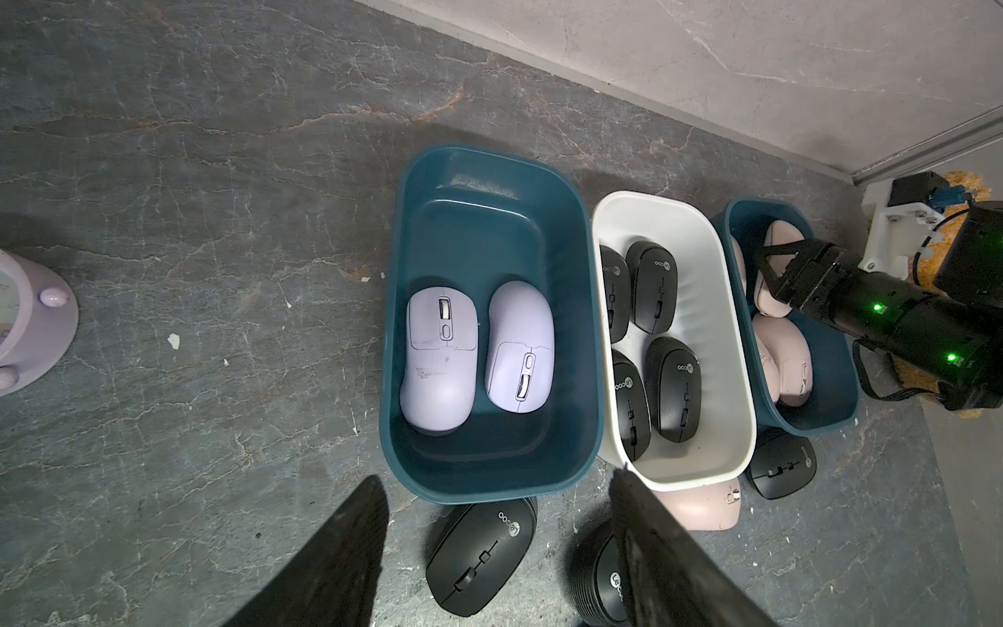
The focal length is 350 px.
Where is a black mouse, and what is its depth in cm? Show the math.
Pixel: (486, 541)
Edge pixels: (445, 532), (516, 567)
Apparent size = sqrt((516 - 445)**2 + (567 - 532)**2) = 79 px
Real size ~ 5.9 cm
Distance from the camera = focal length * real size / apparent size = 350 * 5.9 / 79 = 26.1 cm
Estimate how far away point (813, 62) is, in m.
0.461
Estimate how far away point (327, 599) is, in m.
0.061
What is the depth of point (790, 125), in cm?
55.6
